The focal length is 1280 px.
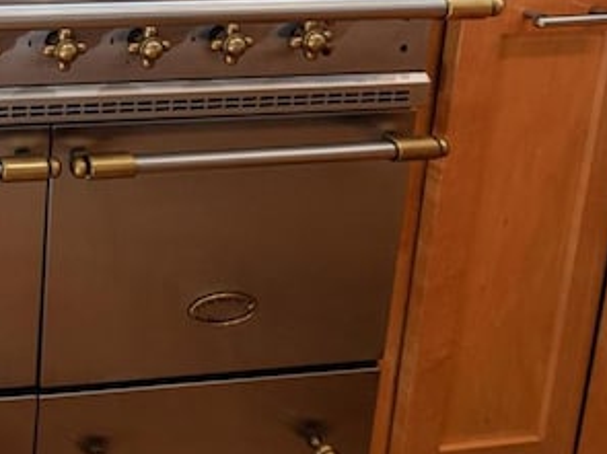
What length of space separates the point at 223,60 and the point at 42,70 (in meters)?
0.20

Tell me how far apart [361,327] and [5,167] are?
20.6 inches

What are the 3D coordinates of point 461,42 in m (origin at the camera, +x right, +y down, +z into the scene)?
(0.19, -0.22, 1.52)

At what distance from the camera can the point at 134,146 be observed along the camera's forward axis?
1413mm

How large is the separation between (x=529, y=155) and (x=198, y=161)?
0.45 m

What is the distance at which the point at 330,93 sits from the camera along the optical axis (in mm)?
1472

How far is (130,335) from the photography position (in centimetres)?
152

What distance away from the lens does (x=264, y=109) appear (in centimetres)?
145

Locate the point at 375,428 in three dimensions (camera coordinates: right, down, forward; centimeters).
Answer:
(9, 27, 173)

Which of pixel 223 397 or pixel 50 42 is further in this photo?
pixel 223 397

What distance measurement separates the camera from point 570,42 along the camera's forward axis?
158cm

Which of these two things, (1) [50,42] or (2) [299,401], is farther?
(2) [299,401]

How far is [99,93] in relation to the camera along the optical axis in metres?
1.36

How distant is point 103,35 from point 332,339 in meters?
0.51

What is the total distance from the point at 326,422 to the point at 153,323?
291 millimetres

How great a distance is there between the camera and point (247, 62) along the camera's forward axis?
4.65 feet

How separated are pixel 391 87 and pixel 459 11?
0.41 feet

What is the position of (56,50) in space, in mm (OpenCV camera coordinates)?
(-255, -183, 1304)

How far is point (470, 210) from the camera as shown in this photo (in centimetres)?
162

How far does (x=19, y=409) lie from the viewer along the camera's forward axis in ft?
4.93

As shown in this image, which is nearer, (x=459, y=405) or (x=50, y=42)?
(x=50, y=42)
